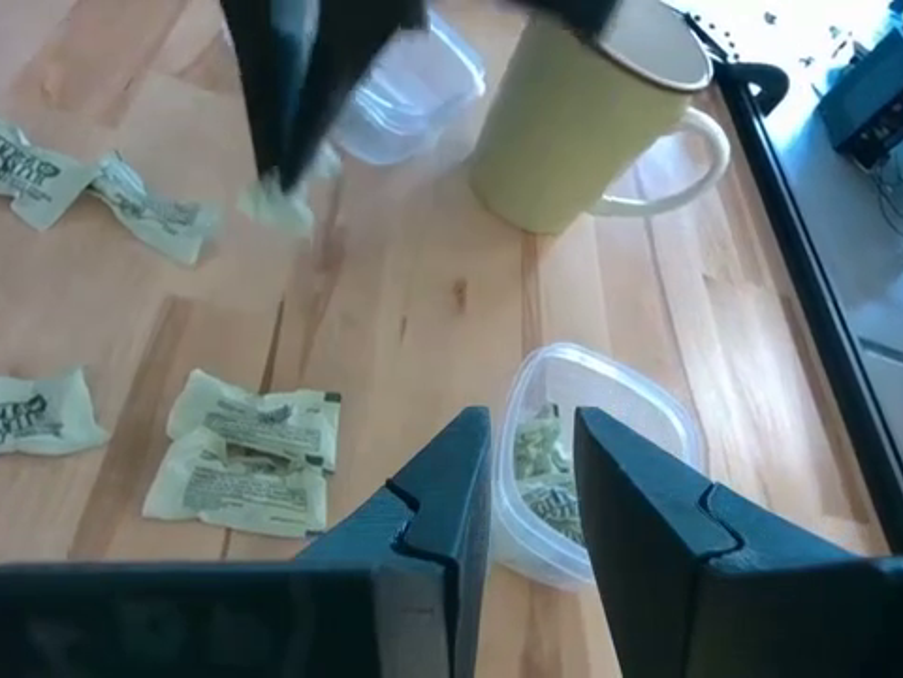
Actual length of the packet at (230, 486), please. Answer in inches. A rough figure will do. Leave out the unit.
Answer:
2
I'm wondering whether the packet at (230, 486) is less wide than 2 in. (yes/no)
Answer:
Yes.
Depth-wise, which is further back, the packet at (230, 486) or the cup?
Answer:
cup
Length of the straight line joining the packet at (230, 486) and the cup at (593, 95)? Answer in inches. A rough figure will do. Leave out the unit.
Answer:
9
